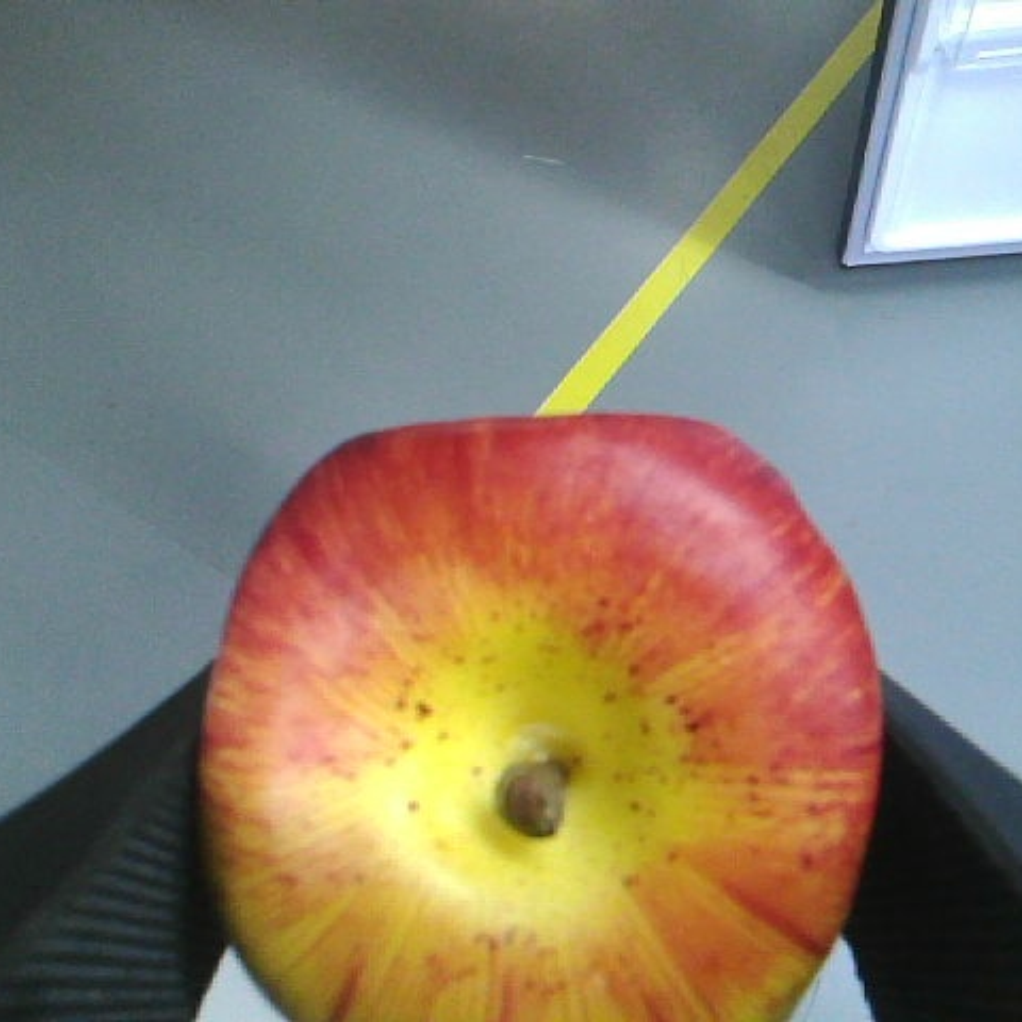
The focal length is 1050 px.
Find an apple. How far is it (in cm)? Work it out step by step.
Pixel: (541, 754)
Endpoints: (205, 718), (880, 718)
Size in the image = 880 - 205 = 675 px
Physical size ~ 6.4 cm
Depth = focal length * physical size / size in the image = 1050 * 6.4 / 675 = 10.0 cm
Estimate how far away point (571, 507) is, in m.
0.11
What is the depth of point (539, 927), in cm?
9.4
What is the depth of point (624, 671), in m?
0.10
